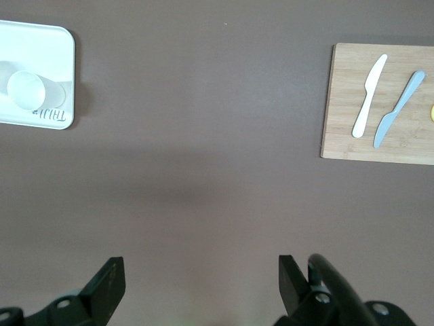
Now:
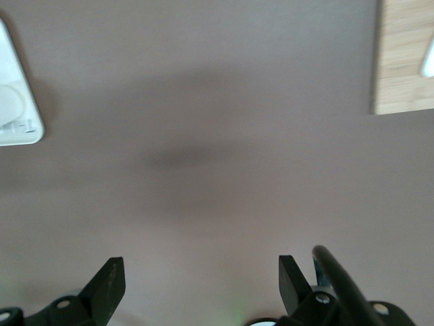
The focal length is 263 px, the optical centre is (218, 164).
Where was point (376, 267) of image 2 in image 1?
hidden
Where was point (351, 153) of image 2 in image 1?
[303, 185]
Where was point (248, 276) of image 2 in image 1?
[208, 283]
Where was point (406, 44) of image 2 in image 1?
[343, 114]
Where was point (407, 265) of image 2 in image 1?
hidden
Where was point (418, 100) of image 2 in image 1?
[349, 153]
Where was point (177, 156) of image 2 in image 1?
[173, 163]
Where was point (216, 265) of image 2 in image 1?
[182, 268]
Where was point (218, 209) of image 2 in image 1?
[195, 214]
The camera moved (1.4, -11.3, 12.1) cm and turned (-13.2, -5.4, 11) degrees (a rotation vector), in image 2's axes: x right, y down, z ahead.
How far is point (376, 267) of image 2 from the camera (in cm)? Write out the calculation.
Match in image 1: hidden, so can't triangulate
Depth by eye ≈ 53.9 cm
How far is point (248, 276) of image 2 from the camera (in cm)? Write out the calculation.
Match in image 1: (208, 283)
Lens distortion: small
With the camera's turn undone = (208, 283) rotated by (13.2, 5.4, -11) degrees = (248, 214)
Disparity in y = 214 - 276 = -62 px
Pixels from centre = 214 - 164 = 50 px
Depth = (focal length * move down - pixels from centre * move ahead) / disparity = (263 * (-11.3) - 50 * 12.1) / (-62) = (-2971.9 - 605) / (-62) = -3576.9 / (-62) = 57.7 cm
